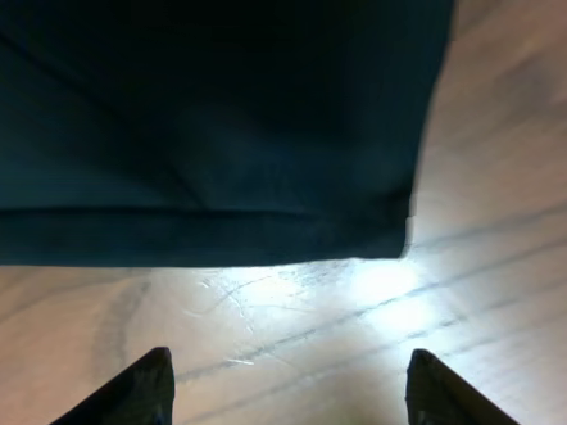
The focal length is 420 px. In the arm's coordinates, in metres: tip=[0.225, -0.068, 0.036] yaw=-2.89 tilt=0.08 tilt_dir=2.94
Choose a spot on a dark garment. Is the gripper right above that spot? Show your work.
Dark garment: at (136, 132)
Where the gripper would land: (281, 269)
Gap right in the image ≈ -0.040 m
Gap up in the image ≈ 0.046 m
Image right, in the arm's axes = (cos(yaw), sin(yaw)) = (cos(-2.89), sin(-2.89)) = (-0.969, -0.249)
Image up, in the arm's axes = (-sin(yaw), cos(yaw)) = (0.249, -0.969)
Move = gap right * image right + gap up * image up = -0.040 * (-0.969, -0.249) + 0.046 * (0.249, -0.969) = (0.050, -0.035) m
New position = tip + move = (0.225, -0.068) + (0.050, -0.035) = (0.275, -0.103) m
Length of the move = sqrt(0.050^2 + (-0.035)^2) = 0.061 m
Lined up (within 0.02 m)? 0.061 >= 0.02, so no
